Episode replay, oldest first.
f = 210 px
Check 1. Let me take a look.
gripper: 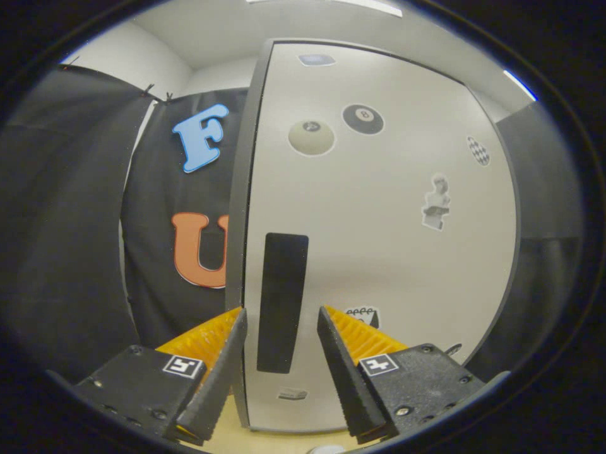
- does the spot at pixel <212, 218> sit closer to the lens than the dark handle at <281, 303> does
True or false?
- false
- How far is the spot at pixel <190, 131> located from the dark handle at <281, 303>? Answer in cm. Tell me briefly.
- Straight line: 91.4cm.
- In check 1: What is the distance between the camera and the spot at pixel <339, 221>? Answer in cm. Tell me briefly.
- 16.4cm, roughly.
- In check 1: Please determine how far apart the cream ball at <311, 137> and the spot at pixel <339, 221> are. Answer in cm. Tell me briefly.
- Close to 8.7cm.
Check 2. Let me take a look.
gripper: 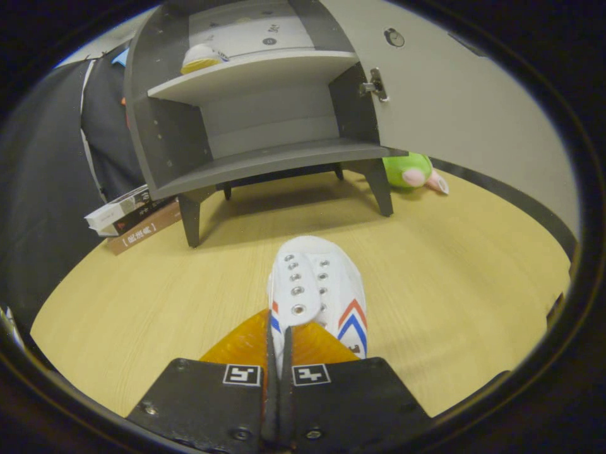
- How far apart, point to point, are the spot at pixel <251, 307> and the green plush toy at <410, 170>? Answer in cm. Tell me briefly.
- Just about 40.5cm.
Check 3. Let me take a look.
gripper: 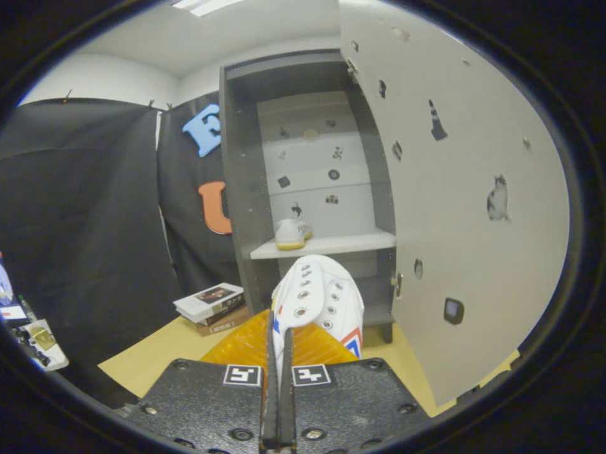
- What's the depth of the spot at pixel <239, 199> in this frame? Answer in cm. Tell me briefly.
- The spot at pixel <239, 199> sits about 45.4cm away.
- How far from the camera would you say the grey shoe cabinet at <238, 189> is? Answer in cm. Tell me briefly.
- Somewhere near 45.1cm.
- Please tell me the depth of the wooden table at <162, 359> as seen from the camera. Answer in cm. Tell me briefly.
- Depth: 36.6cm.
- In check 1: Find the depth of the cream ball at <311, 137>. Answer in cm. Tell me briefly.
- The depth is 16.7cm.
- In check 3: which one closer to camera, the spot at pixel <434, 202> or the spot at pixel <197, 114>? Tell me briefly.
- The spot at pixel <434, 202>.
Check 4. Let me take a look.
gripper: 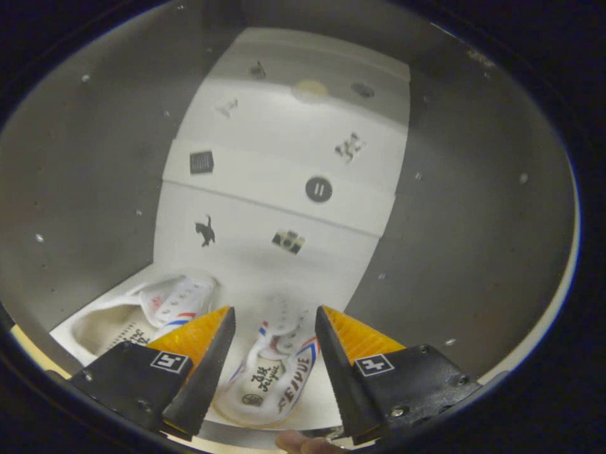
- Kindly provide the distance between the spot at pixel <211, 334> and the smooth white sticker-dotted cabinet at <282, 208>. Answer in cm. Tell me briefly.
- 20.8cm
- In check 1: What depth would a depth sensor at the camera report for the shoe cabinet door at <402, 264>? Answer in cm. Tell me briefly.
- It's 16.4cm away.
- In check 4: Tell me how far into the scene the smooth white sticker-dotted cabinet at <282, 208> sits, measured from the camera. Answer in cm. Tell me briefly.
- Roughly 27.8cm from the viewpoint.
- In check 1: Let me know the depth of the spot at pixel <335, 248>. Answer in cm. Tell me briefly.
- Depth: 16.2cm.
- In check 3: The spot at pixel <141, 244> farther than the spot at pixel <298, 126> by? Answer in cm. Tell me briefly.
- It's 14.6cm farther away.
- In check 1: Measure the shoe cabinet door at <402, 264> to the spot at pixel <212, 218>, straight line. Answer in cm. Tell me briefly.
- It's about 65.5cm.
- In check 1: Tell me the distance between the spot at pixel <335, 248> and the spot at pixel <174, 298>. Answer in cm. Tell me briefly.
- Roughly 74.9cm.
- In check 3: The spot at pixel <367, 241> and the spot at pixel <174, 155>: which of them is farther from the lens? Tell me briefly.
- The spot at pixel <174, 155> is the more distant one.
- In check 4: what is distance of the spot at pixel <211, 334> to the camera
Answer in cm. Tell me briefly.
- 10.0cm from the camera.
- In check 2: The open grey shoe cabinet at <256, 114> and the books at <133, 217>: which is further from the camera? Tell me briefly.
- The open grey shoe cabinet is farther.
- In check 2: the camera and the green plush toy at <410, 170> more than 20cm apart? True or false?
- true
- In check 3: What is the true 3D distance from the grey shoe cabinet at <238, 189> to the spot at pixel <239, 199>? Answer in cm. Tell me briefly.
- Roughly 2.6cm in a straight line.
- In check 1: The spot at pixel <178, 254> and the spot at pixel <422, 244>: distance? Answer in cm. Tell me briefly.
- Around 74.7cm, point to point.
